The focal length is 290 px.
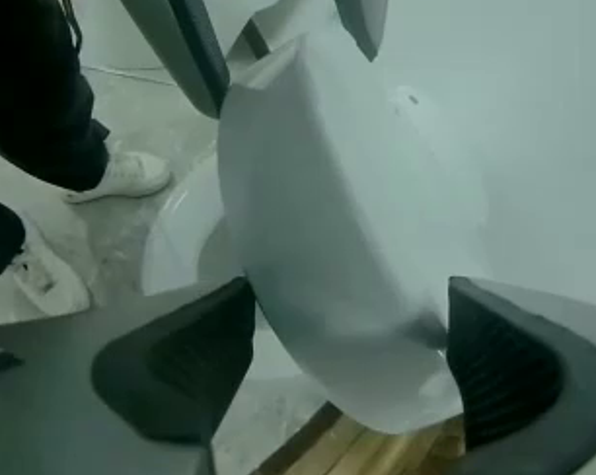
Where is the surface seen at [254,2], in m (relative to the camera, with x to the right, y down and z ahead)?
(-0.169, -0.704, 0.725)

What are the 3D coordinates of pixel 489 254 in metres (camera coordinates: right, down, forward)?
(0.521, 0.075, 0.735)

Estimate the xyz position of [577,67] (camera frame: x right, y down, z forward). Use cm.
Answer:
(54.3, -29.0, 34.6)

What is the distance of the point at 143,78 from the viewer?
2.713ft

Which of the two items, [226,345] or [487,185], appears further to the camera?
[487,185]

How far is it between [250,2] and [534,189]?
972mm

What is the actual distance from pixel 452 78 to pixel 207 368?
73.2 centimetres

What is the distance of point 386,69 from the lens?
671 millimetres

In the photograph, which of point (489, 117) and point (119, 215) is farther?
point (119, 215)

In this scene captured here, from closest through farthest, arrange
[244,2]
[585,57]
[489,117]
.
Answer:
[585,57] < [489,117] < [244,2]

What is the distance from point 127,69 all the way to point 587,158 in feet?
4.246

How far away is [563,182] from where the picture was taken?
0.492 m

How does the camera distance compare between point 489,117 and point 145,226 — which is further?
point 145,226

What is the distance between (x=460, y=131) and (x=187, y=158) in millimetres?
771

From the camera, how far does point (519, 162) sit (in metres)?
0.548

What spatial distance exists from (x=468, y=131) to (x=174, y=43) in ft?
2.289

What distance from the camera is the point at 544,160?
50.2 cm

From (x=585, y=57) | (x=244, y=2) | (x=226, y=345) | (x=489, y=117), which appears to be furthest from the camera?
(x=244, y=2)

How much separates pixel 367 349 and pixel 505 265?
0.819m

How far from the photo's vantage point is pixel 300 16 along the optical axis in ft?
2.583

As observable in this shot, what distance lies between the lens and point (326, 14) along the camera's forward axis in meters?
0.717

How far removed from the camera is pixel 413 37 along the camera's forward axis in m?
0.569

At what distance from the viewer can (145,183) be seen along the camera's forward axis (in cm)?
73.8
